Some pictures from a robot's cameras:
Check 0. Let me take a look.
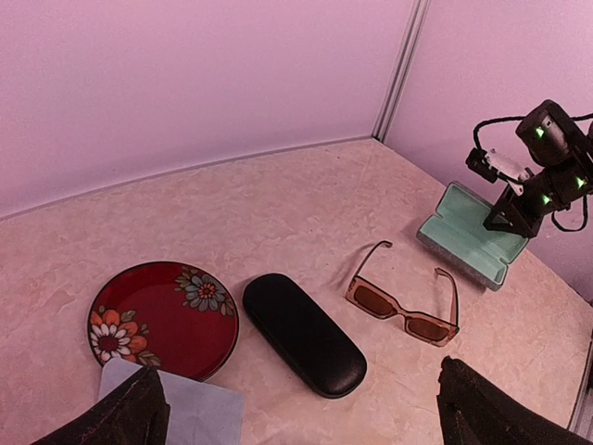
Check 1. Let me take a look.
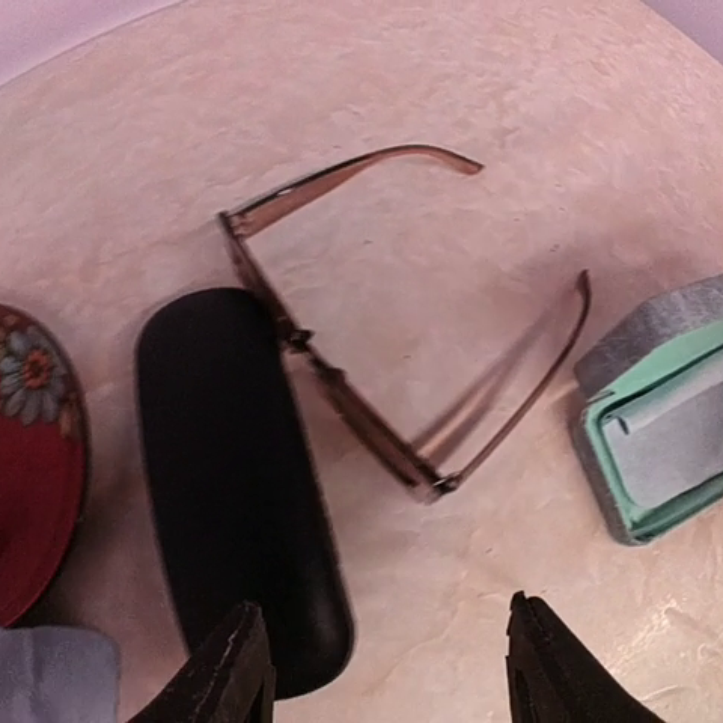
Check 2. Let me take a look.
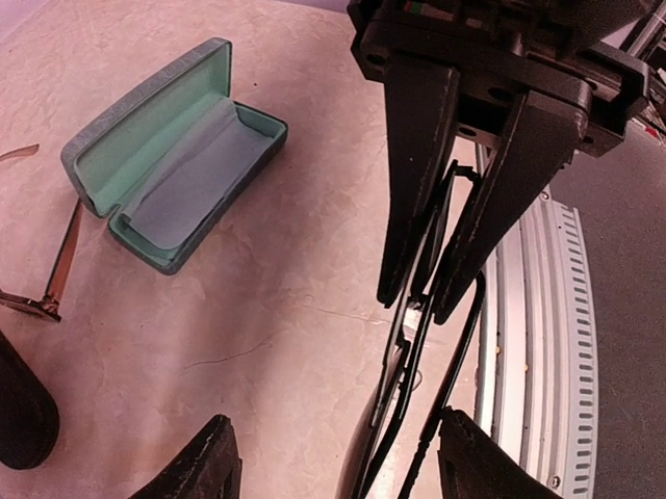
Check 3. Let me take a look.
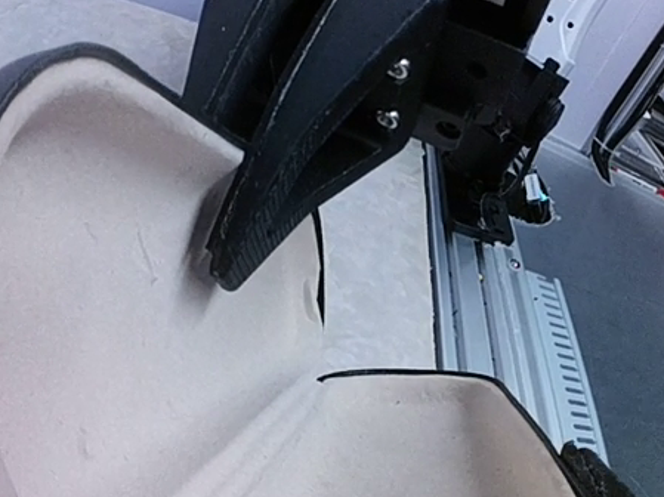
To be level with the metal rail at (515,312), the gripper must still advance 27.0 centimeters.
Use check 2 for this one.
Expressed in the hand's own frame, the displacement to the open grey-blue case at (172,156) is 12.2 centimeters left, 4.0 centimeters up and 19.7 centimeters forward.
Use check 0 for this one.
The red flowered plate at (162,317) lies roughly 27.0 centimeters from the fingertips.
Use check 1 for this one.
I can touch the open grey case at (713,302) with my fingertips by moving 11.6 centimeters right, 3.5 centimeters up and 9.2 centimeters forward.
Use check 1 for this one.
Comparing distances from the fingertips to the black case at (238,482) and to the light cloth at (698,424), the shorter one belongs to the black case.
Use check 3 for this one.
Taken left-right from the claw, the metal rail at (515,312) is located 9.3 centimeters right.
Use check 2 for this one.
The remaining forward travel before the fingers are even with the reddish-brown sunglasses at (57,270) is 10.5 centimeters.
